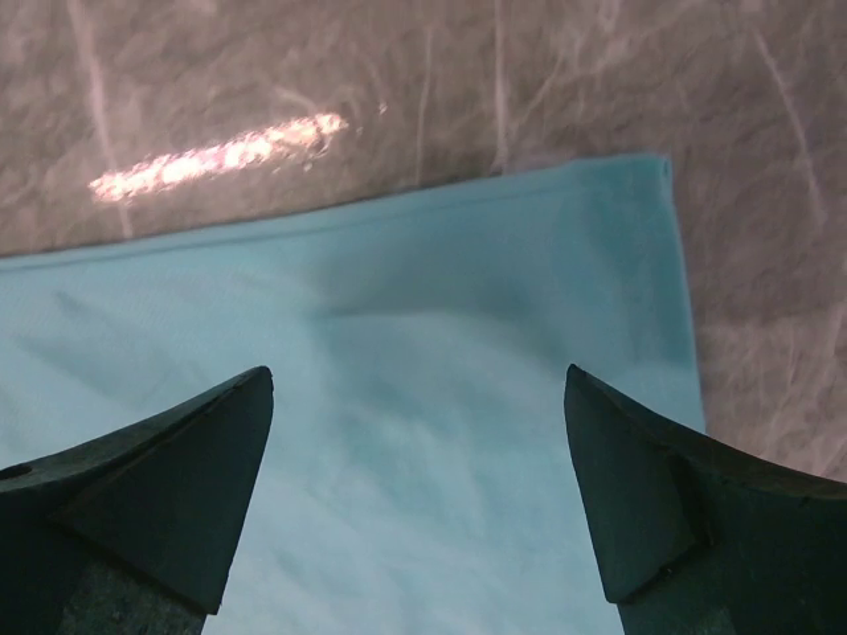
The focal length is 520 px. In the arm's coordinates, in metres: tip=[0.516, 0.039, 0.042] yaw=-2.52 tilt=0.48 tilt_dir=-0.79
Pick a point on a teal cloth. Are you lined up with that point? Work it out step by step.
Teal cloth: pixel (418, 323)
Going straight down, the gripper lands at: (424, 341)
Gap right in the picture: about -0.002 m
Gap up in the picture: about 0.006 m
Picture right, in the arm's axes = (cos(yaw), sin(yaw)) = (cos(-2.52), sin(-2.52)) = (-0.813, -0.582)
Picture up, in the arm's axes = (-sin(yaw), cos(yaw)) = (0.582, -0.813)
Move = gap right * picture right + gap up * picture up = -0.002 * (-0.813, -0.582) + 0.006 * (0.582, -0.813) = (0.005, -0.004) m
New position = tip + move = (0.516, 0.039) + (0.005, -0.004) = (0.521, 0.035) m
Distance to move = sqrt(0.005^2 + (-0.004)^2) = 0.006 m
Lined up (within 0.02 m)? 0.006 < 0.02, so yes
